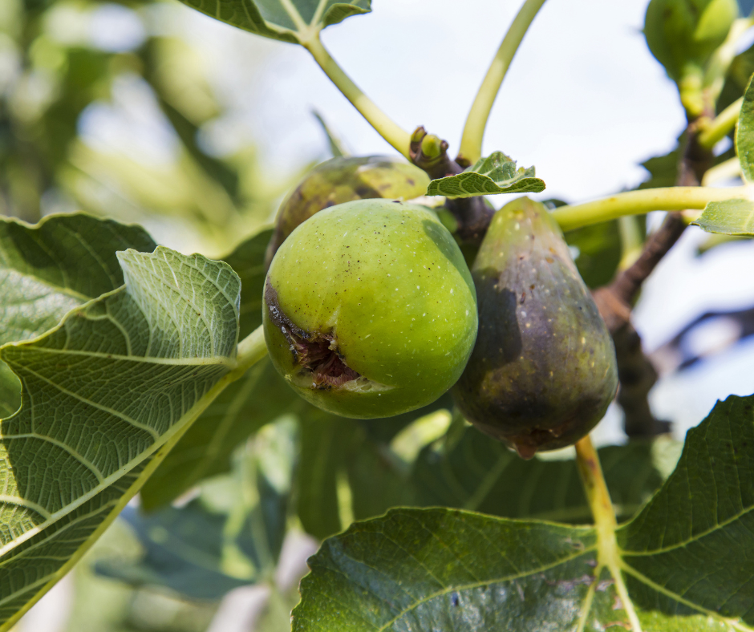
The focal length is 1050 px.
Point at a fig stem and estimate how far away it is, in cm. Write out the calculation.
Pixel: (358, 97)
Edges: (306, 39), (410, 158)
Size in pixels = √((410 - 306)² + (158 - 39)²) = 158 px
Actual size ≈ 4.1 cm
Distance from the camera = focal length · actual size / size in pixels = 1050 · 4.1 / 158 = 27.2 cm
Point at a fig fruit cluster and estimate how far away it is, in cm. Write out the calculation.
Pixel: (431, 309)
Edges: (272, 246), (616, 386)
Size in pixels = √((616 - 272)² + (386 - 246)²) = 371 px
Actual size ≈ 8.1 cm
Distance from the camera = focal length · actual size / size in pixels = 1050 · 8.1 / 371 = 22.9 cm
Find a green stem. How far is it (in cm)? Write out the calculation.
Pixel: (644, 203)
Edges: (553, 216), (748, 188)
Size in pixels = √((748 - 553)² + (216 - 188)²) = 197 px
Actual size ≈ 4.9 cm
Distance from the camera = focal length · actual size / size in pixels = 1050 · 4.9 / 197 = 26.1 cm
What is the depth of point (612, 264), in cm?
37.8
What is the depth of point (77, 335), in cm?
22.2
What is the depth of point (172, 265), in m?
0.236
